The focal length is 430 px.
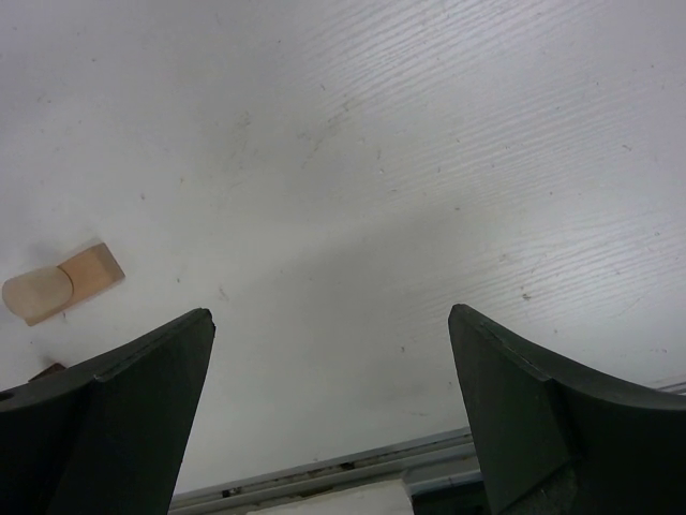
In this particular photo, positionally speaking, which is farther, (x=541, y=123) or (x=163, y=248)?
(x=163, y=248)

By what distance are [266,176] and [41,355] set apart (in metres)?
0.252

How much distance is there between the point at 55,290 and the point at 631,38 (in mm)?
386

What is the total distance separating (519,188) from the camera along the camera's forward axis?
0.251 m

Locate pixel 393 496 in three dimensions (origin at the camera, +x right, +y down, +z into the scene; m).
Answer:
(0.038, 0.185, 0.330)

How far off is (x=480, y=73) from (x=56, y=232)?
31.1 centimetres

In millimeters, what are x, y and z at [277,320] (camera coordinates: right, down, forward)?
(-49, 42, 302)

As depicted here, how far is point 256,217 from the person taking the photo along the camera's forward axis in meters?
0.283

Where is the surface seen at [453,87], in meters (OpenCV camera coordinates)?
(0.062, -0.099, 0.241)

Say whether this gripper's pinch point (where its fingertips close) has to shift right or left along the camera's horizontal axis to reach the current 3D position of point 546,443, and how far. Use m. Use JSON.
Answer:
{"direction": "right", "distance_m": 0.042}

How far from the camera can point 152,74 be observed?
0.872 ft

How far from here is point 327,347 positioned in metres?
0.303

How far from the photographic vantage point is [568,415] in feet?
0.227

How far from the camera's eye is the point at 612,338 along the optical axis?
268 millimetres

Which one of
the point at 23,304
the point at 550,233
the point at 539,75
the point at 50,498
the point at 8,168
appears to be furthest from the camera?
the point at 8,168

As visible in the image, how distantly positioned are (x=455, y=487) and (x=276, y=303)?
0.660 feet

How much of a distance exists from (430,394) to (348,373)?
60mm

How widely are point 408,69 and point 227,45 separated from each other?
11.0cm

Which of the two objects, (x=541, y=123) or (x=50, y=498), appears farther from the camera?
(x=541, y=123)

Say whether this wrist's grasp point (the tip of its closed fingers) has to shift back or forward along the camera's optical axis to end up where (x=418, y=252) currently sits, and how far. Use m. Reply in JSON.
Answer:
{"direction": "forward", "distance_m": 0.123}

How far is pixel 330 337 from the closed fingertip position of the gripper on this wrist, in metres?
0.155

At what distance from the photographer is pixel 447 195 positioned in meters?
0.259

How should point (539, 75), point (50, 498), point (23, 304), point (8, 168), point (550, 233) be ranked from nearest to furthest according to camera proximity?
point (50, 498)
point (539, 75)
point (550, 233)
point (23, 304)
point (8, 168)

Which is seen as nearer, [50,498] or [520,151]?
[50,498]

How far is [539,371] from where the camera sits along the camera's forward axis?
3.36 inches

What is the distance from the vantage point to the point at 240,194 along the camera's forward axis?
280 mm

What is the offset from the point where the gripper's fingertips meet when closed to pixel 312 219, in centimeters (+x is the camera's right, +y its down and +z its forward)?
(-1.6, -4.6, 12.8)
